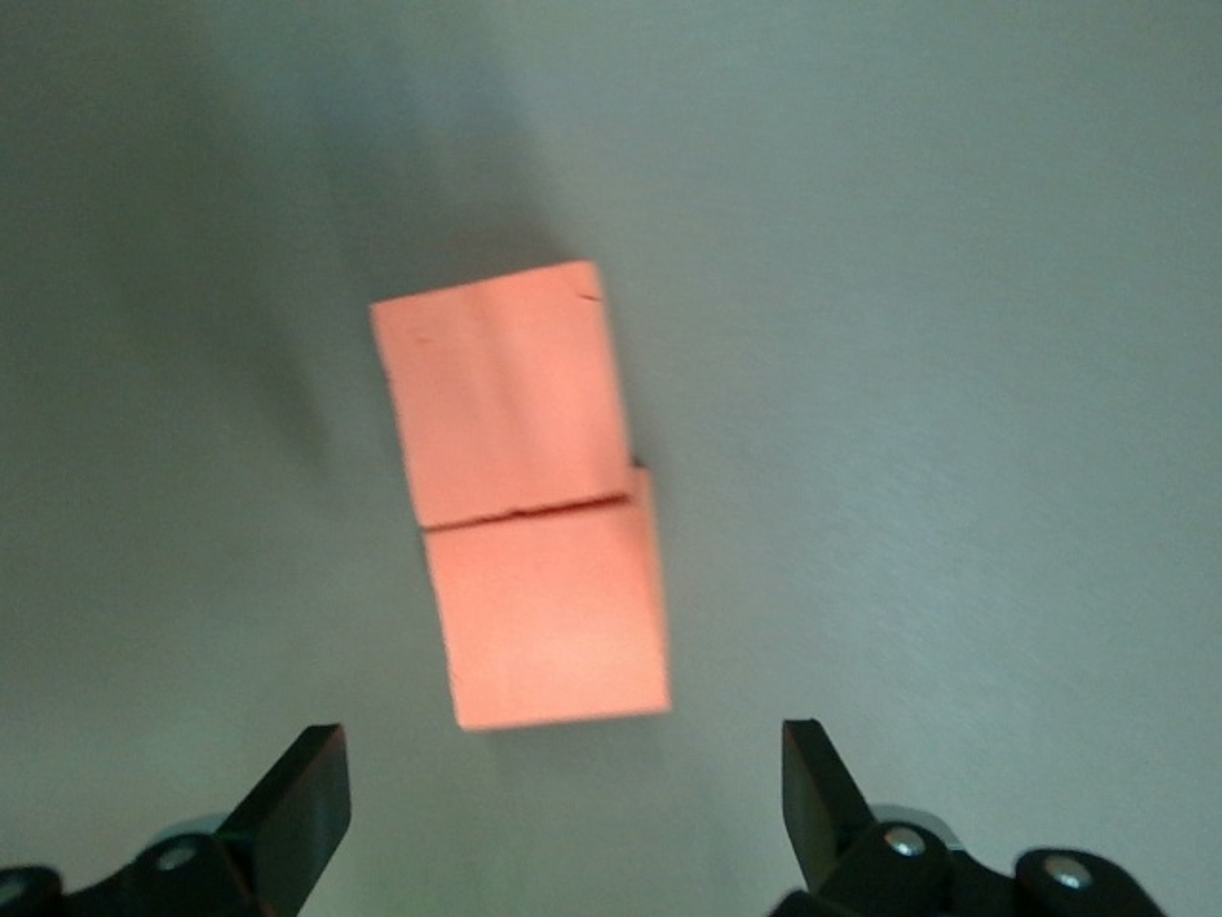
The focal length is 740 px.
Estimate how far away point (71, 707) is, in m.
0.284
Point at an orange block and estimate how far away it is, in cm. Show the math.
Position in the image: (499, 363)
Opposite edges: (481, 281), (528, 511)
Size in pixels = sqrt((528 - 481)^2 + (511 - 281)^2) = 235 px
Actual size ≈ 6.1 cm
Depth = focal length * actual size / size in pixels = 740 * 6.1 / 235 = 19.2 cm
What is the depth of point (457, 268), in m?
0.247
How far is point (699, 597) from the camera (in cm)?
26.1
